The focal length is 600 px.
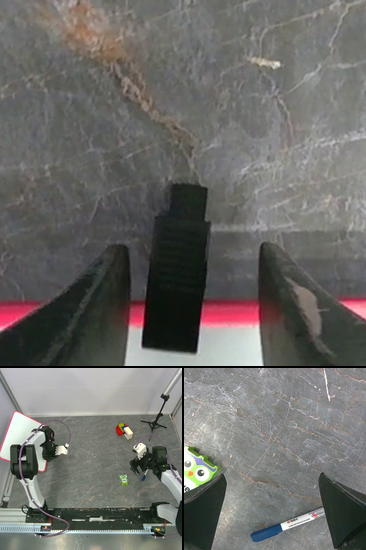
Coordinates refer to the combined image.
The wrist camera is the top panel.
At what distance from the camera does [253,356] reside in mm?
165

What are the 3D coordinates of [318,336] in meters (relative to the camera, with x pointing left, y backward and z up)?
(-0.020, -0.087, -0.023)

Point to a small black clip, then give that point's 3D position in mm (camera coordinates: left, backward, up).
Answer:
(180, 275), at (1, -136, -21)

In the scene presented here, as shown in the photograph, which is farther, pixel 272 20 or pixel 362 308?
pixel 362 308

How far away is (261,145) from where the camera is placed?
14.3 cm

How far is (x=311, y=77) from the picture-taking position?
131mm

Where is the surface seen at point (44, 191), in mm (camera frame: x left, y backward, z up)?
(35, -153, -2)

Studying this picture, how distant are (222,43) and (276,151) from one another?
1.28 inches

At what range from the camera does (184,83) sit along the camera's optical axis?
13.1 centimetres

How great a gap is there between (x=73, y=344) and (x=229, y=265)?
0.09m

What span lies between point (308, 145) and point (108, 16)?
5.6 cm

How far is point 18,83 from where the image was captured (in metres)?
0.13

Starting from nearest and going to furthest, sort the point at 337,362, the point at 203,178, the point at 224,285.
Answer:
the point at 337,362 → the point at 203,178 → the point at 224,285

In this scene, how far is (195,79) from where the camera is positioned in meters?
0.13

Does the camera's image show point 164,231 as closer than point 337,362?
No

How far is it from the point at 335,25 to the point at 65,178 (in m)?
0.07

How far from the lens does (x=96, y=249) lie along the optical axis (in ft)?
0.55

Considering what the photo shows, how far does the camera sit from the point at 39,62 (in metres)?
0.13
